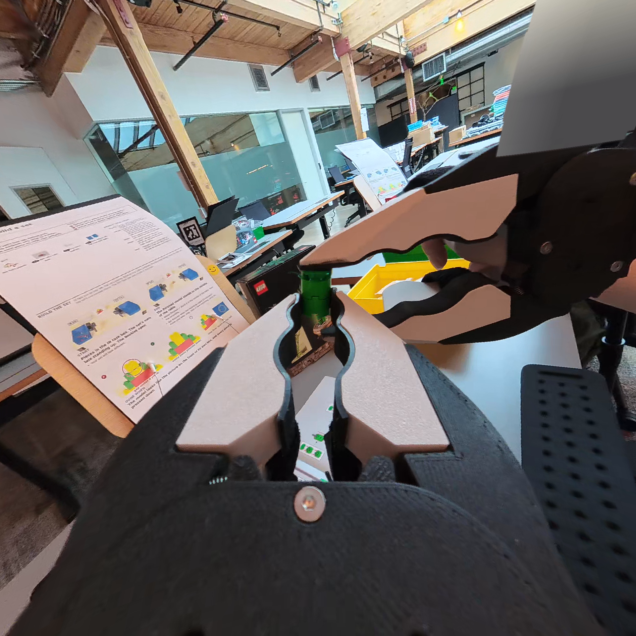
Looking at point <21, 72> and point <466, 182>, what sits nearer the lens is point <466, 182>.
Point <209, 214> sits 174 cm from the camera.
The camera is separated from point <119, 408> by 44 cm.
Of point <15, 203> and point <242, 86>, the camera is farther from point <242, 86>.
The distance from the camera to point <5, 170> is 291 cm.
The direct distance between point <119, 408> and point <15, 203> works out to 416 cm.
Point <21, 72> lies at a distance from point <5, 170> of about 131 cm.
